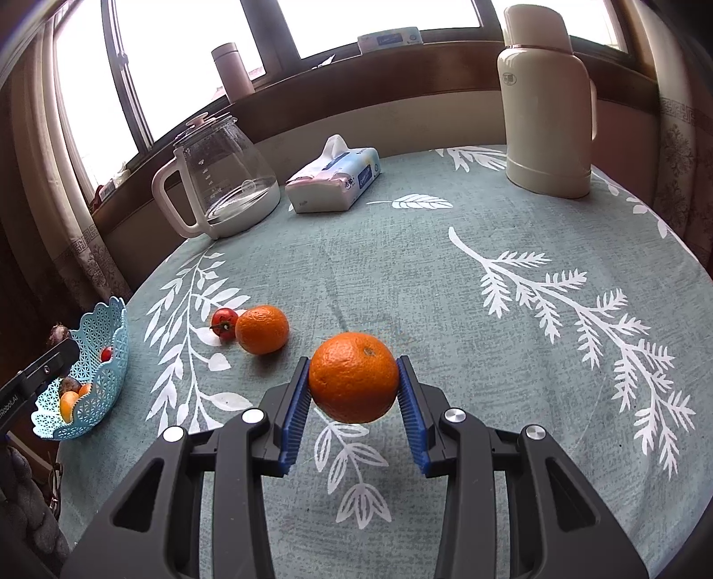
Is the surface at (431, 408) nearer the camera than the surface at (258, 252), or is it the reverse?
The surface at (431, 408).

How far away does the cherry tomato seen at (224, 322) sit from the point where this was shot, in cm?
~21.2 cm.

What's the distance from my viewpoint to the orange seen at (354, 383), in cm?
~9.5 cm.

